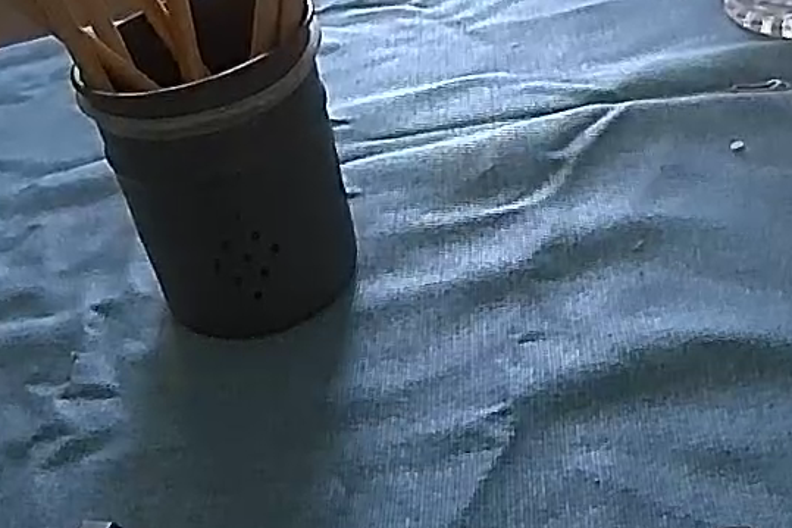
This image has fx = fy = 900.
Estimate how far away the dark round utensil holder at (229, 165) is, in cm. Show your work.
True size: about 7.1 cm
Edge pixels: (129, 206), (328, 121)
Size in pixels = sqrt((328 - 129)^2 + (206 - 121)^2) = 216 px
Distance from the camera = focal length * true size / size in pixels = 900 * 7.1 / 216 = 29.6 cm
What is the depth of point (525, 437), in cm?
26.2
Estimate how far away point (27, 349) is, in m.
0.328
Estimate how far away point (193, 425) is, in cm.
28.7
